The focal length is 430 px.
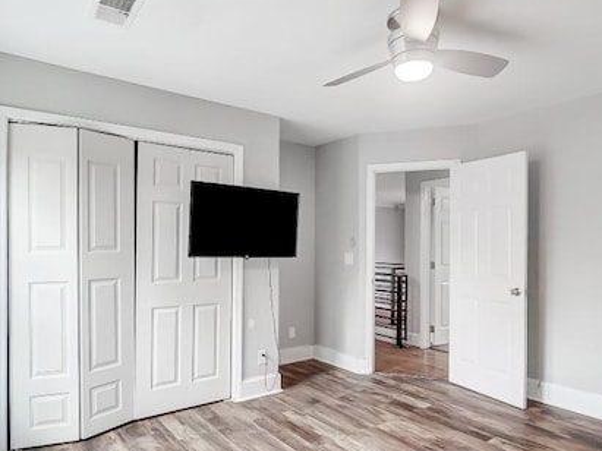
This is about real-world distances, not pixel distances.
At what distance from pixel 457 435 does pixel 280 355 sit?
2.30m

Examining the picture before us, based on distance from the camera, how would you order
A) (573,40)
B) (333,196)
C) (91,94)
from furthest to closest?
(333,196)
(91,94)
(573,40)

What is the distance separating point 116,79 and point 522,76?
9.51ft

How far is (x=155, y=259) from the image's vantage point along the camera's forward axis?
131 inches

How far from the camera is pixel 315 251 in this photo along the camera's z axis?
516 centimetres

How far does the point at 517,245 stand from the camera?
3589 mm

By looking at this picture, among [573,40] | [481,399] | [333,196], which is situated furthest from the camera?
[333,196]

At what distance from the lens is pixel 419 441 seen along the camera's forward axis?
114 inches

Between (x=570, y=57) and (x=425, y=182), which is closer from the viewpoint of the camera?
(x=570, y=57)

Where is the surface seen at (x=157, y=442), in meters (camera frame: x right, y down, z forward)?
(-0.98, 1.49, 2.91)

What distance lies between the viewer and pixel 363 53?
8.76 ft

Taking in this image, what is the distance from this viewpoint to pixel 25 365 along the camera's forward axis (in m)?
2.78

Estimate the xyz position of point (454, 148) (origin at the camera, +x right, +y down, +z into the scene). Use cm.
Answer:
(154, -76, 427)

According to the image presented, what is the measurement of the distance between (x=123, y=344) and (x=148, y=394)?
0.47 meters

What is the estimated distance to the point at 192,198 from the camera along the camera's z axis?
3.22 metres

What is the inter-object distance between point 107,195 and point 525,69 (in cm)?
299

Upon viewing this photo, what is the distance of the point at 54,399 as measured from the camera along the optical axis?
2.85 meters

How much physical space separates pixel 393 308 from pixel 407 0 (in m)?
4.90

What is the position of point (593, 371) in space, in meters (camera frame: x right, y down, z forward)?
(2.35, 1.17, 3.31)

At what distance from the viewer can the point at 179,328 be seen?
3.45 metres

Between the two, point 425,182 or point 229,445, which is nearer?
point 229,445

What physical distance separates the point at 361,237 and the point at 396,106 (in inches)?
58.2
